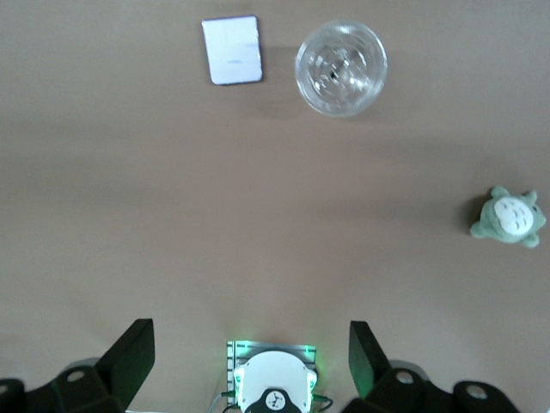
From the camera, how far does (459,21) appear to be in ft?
1.523

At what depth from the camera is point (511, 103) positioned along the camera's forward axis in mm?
508

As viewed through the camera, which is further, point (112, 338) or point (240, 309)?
point (112, 338)

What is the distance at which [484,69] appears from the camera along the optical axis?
0.489 m

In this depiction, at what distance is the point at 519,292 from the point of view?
0.656m

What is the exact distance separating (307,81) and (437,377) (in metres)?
0.740

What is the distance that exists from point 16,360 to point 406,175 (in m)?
0.949

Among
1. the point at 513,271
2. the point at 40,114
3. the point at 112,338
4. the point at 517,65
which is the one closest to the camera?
the point at 517,65

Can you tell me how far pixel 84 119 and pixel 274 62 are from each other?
0.320 m

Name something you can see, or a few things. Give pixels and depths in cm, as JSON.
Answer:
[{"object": "phone", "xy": [231, 50], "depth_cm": 48.0}]

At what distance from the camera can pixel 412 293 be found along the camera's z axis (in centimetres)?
66.4

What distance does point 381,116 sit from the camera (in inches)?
20.58

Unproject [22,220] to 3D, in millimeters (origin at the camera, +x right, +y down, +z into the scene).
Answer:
(-477, 24, 617)

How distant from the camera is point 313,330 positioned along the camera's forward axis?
713 millimetres

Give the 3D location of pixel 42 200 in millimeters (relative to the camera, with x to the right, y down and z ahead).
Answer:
(-426, -13, 599)

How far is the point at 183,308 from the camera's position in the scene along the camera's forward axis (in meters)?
0.696

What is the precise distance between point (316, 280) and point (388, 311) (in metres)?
0.170

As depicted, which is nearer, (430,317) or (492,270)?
(492,270)
